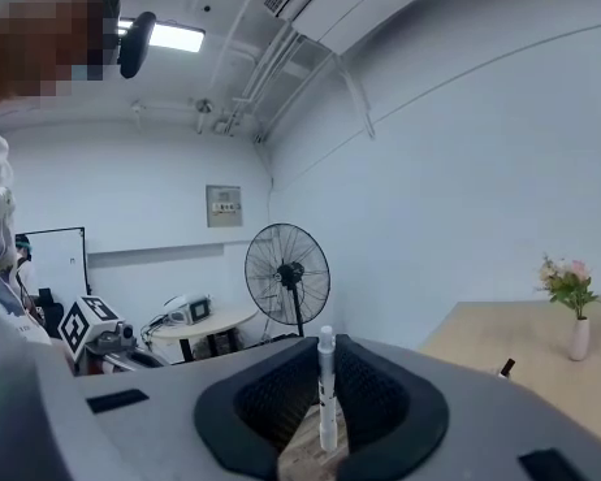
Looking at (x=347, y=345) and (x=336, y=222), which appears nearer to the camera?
(x=347, y=345)

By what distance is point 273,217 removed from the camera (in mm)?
2807

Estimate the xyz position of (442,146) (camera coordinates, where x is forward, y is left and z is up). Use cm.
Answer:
(95.4, -86.7, 59.3)

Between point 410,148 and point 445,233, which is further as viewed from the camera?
point 410,148

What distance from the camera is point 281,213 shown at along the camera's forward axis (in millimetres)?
2632

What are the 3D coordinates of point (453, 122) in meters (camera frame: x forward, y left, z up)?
(0.874, -0.914, 0.731)

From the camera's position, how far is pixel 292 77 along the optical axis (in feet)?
6.341

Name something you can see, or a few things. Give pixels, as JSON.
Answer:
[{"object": "pen", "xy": [328, 390]}]

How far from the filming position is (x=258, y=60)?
5.293ft

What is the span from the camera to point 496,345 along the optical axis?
1.419ft

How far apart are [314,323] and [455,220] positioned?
1809 mm

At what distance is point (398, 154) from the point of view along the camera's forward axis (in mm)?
1217

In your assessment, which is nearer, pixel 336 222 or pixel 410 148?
pixel 410 148

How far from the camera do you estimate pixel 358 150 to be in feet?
4.961

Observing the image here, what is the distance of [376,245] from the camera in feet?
4.715

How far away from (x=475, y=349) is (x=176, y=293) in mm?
2631

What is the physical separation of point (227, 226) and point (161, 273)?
3.134 ft

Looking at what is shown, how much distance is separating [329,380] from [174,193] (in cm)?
267.3
